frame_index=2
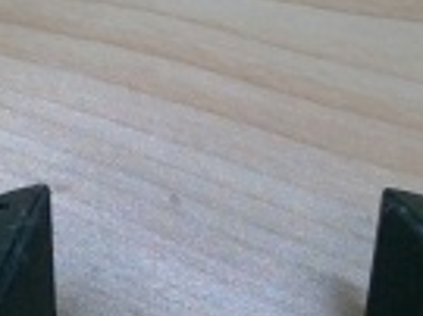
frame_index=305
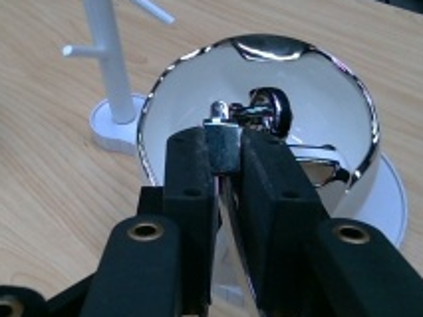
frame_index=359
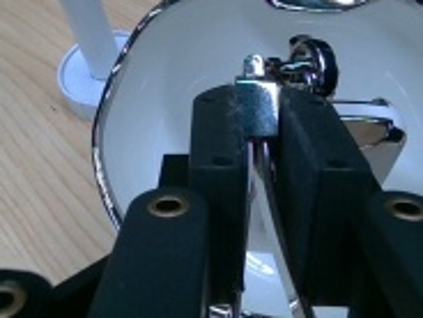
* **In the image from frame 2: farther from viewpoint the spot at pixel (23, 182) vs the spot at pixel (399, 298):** spot at pixel (23, 182)
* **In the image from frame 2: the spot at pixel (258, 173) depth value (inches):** 4.9
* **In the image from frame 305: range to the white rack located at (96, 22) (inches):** 11.4
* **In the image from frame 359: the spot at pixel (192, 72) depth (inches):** 8.3
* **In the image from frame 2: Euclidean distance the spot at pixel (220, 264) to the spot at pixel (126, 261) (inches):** 0.6
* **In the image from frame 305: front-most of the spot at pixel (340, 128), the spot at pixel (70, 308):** spot at pixel (70, 308)
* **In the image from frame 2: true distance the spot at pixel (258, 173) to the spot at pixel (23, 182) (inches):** 1.7
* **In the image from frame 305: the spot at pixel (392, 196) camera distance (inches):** 11.6
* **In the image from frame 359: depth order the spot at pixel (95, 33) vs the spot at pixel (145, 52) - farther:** spot at pixel (95, 33)
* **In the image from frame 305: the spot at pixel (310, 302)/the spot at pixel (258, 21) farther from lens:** spot at pixel (258, 21)
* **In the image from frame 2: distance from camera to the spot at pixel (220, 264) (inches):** 4.4
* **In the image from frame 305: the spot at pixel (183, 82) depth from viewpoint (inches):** 10.6
